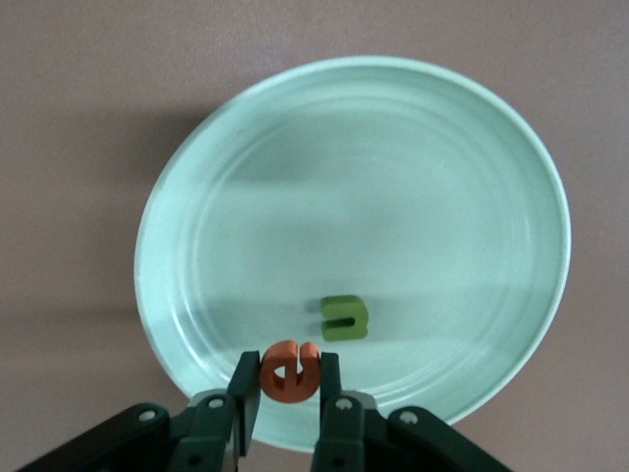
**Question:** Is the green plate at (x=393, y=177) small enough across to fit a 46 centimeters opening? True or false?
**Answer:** true

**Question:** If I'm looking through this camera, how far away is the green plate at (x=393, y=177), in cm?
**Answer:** 17.9 centimeters

